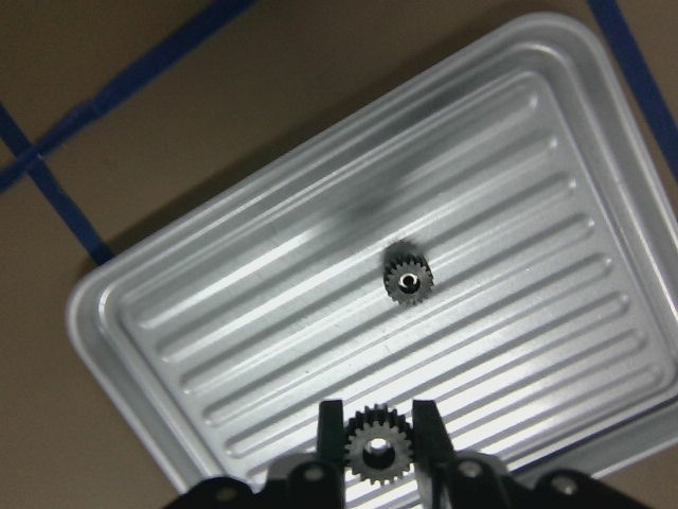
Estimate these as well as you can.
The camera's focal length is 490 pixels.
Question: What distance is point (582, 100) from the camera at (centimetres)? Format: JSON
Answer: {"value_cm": 20.1}

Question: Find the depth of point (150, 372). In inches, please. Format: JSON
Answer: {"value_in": 9.4}

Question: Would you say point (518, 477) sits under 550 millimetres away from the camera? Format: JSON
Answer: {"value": true}

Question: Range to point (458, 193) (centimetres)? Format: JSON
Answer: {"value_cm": 21.4}

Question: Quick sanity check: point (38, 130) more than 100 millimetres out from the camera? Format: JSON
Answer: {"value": true}

